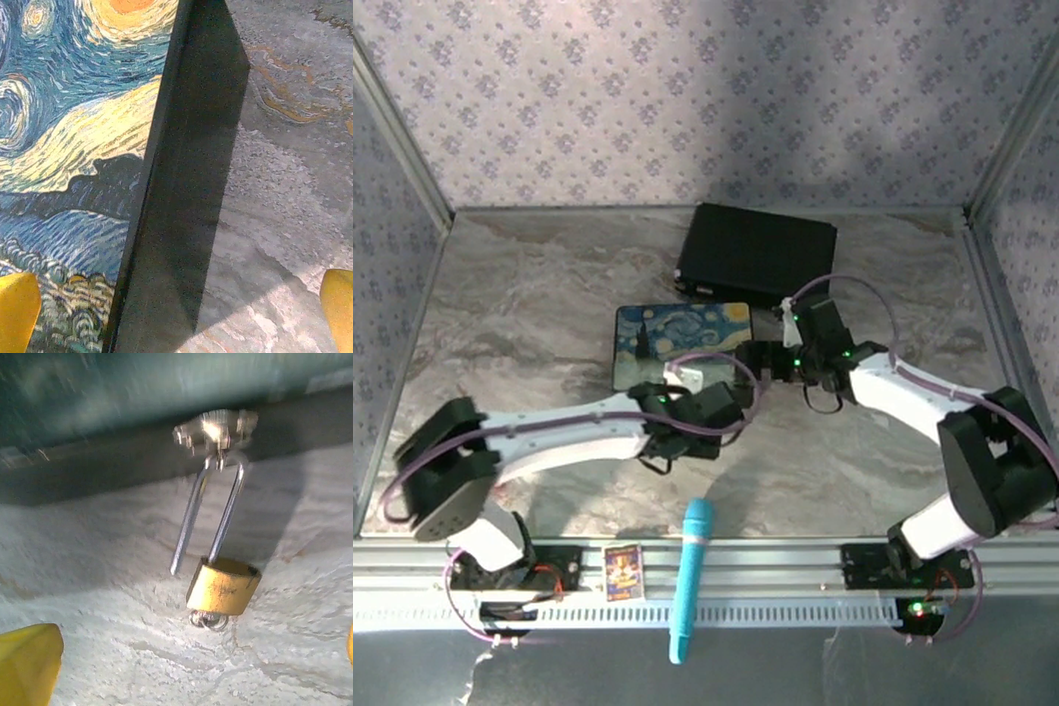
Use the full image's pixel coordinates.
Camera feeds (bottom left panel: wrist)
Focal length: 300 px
Question: I need to line up with the padlock at <222, 585>. How far sideways? Roughly is fine.
Answer: Right by 1 centimetre

Question: What move in the gripper's own frame would carry the fingertips to the clasp at <214, 427>? Roughly is fine.
Answer: Right by 0 centimetres; up by 6 centimetres; forward by 2 centimetres

Question: i need the depth for the key at <207, 619>
Roughly is fine.
Answer: 15 centimetres

Question: Follow the gripper's pointing line: does it get within 2 centimetres of the key at <207, 619>? Reply YES or NO.
Answer: NO

